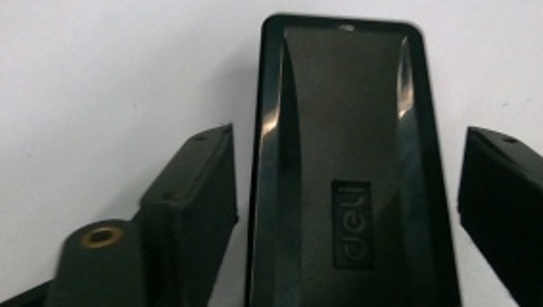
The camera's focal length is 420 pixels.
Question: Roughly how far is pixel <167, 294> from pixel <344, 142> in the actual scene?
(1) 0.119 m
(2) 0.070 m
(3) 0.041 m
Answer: (3)

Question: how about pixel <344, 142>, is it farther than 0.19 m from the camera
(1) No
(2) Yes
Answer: (1)

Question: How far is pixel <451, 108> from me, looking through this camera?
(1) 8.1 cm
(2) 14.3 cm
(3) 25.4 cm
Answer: (2)

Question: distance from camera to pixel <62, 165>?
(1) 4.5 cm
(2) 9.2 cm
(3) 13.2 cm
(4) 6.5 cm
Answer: (3)

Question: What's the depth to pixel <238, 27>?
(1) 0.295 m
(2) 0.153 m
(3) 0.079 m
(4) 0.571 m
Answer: (2)

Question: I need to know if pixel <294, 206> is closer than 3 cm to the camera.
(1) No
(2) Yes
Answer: (1)

